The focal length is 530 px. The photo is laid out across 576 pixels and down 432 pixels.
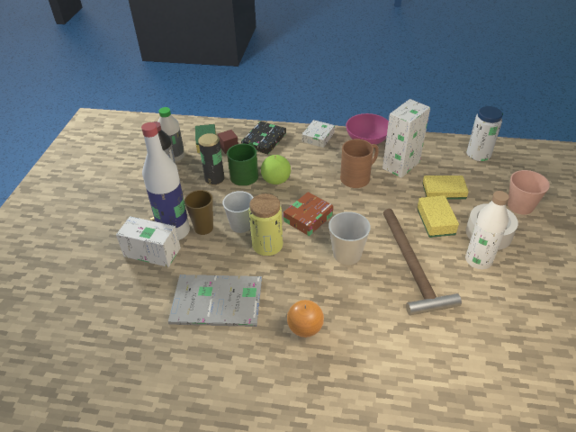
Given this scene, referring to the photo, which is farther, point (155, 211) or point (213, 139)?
point (213, 139)

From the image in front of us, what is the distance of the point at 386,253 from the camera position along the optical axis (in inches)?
47.65

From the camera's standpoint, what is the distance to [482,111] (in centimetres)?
137.2

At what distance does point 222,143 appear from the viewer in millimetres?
1481

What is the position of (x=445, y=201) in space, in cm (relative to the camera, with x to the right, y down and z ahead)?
(38.4, -3.6, 127.7)

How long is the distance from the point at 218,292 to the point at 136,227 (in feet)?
0.796

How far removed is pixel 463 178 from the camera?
135.5 cm

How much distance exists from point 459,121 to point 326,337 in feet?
6.277

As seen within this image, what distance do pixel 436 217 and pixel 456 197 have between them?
13.4 cm

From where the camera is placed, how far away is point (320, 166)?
144.7 centimetres

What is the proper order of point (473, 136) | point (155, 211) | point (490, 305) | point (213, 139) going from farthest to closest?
point (473, 136) > point (213, 139) > point (155, 211) > point (490, 305)

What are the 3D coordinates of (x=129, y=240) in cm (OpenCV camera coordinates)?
(-35.3, 5.5, 116.9)

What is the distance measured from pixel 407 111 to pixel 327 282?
48.8 centimetres

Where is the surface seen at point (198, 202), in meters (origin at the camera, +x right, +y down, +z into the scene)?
(-0.214, -0.031, 1.258)

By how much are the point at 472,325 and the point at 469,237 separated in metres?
0.248

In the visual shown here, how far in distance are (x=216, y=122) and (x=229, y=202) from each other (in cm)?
44.1

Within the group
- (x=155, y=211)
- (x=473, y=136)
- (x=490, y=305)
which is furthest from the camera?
(x=473, y=136)

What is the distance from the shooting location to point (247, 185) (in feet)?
4.571

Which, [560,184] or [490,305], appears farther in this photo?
[560,184]

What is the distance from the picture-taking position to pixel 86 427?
0.929 m

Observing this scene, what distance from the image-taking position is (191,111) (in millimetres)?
2767

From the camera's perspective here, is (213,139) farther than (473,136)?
No

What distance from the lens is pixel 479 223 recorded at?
1.103 metres
